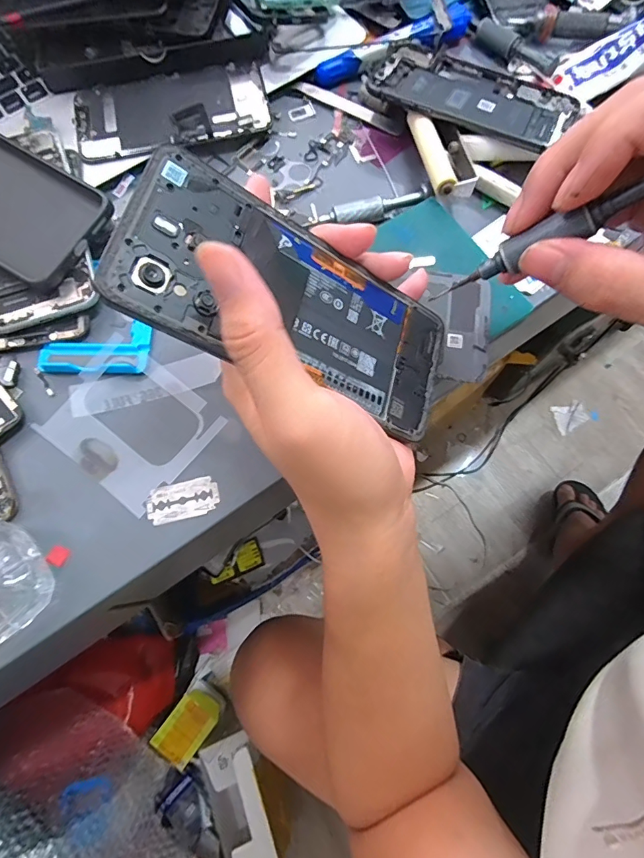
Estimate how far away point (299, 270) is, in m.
0.200
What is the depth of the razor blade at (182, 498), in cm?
26.0
